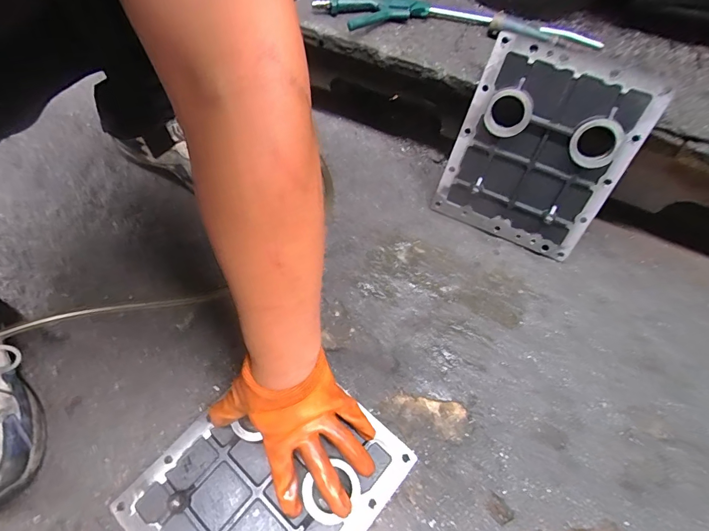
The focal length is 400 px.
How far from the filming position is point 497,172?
23.12 inches

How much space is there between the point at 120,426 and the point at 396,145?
1.864ft

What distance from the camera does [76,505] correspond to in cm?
42.6

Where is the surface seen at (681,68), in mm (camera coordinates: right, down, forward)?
(500, -302, 612)

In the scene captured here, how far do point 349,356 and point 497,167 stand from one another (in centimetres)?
34.6

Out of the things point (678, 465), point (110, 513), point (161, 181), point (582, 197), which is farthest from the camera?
point (161, 181)

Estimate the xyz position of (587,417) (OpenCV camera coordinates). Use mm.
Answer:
(283, 185, 485)

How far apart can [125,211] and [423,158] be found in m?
0.503

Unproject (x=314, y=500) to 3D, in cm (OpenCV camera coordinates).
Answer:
(-4.2, 24.5, 41.8)

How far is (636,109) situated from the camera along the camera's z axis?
52.2 cm

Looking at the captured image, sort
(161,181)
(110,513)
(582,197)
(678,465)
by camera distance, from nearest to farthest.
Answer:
(110,513) < (678,465) < (582,197) < (161,181)

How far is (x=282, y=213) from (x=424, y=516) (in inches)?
14.93

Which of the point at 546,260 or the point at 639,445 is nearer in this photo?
the point at 639,445

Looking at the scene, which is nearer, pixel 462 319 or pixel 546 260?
pixel 462 319

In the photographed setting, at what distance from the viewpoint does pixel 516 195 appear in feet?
1.923

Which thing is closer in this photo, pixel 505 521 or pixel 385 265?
pixel 505 521

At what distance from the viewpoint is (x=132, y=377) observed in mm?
497

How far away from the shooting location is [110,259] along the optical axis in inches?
23.00

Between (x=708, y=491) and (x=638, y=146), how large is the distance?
0.428m

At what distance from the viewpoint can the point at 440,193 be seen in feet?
2.091

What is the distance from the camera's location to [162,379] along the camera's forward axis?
497 millimetres

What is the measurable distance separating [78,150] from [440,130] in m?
0.621

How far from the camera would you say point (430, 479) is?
45.6 cm
